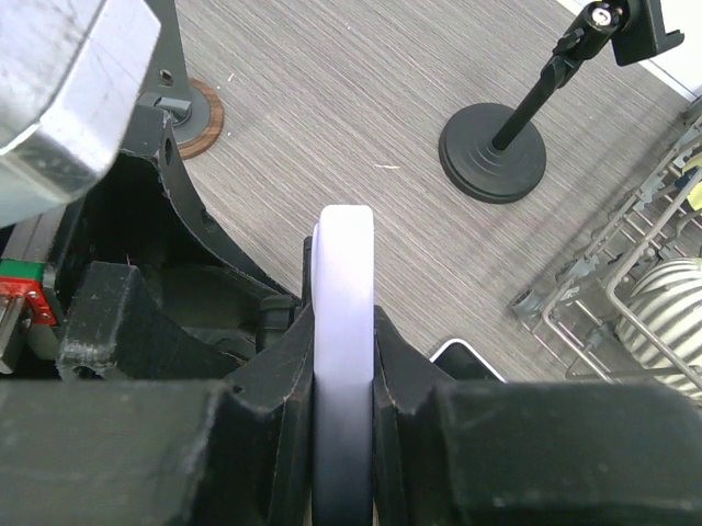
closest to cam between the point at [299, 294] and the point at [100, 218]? The point at [299, 294] and the point at [100, 218] differ in depth, and the closer of them is the point at [100, 218].
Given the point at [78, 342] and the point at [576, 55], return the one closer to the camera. Measured from the camera, the closer of the point at [78, 342] and the point at [576, 55] is the point at [78, 342].
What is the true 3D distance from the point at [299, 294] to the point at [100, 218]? As the crow flies, the point at [299, 294] to the point at [100, 218] is 272 mm.
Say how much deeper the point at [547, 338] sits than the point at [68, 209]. Measured from the camera, the point at [547, 338] sits behind the point at [68, 209] by 298 mm.
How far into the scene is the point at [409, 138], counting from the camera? From the viewpoint of this photo, the point at [409, 138] is 440 mm away.
